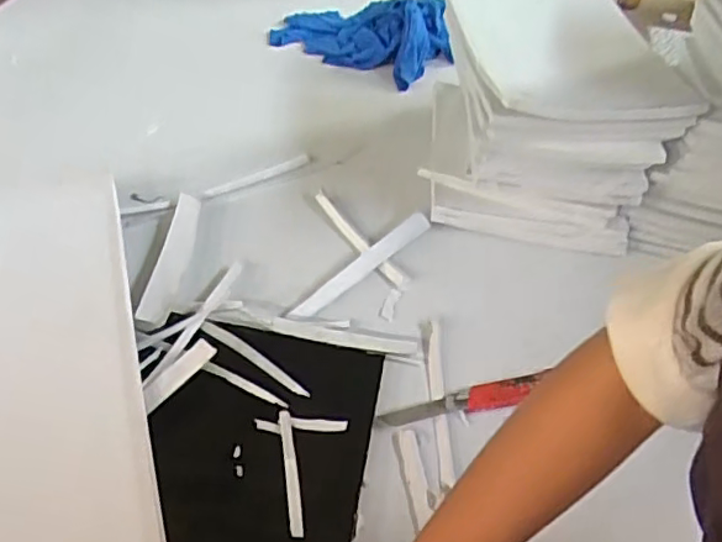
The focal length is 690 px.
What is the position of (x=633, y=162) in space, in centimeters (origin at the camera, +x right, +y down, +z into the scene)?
(28.5, -11.4, 73.7)

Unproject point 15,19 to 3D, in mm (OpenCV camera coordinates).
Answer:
(-547, -399, 1062)

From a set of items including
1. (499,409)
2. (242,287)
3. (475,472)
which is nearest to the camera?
(475,472)

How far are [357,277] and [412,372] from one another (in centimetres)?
12.2

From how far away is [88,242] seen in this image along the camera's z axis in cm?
66.3

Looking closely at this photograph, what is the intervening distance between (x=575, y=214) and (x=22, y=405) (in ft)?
1.908

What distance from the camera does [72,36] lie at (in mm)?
1128

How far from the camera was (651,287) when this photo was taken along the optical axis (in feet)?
1.171

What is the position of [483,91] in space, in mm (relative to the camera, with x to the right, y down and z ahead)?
(125, -183, 710)

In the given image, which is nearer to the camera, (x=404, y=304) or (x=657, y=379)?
(x=657, y=379)

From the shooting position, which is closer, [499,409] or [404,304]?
[499,409]

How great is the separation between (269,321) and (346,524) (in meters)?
0.199

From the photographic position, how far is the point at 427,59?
1.078 metres

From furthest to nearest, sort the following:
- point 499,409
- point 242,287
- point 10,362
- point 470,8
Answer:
1. point 470,8
2. point 242,287
3. point 499,409
4. point 10,362

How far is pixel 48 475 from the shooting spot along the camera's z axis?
498 mm

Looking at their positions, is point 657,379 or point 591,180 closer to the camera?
point 657,379

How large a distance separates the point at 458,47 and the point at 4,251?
0.602 meters

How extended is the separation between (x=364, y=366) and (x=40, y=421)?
27.9 centimetres

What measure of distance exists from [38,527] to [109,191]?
0.391 metres

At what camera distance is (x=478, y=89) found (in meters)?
0.731

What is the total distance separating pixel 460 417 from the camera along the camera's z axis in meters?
0.616

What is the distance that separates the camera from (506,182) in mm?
750

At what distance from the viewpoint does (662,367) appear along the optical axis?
33.1 cm
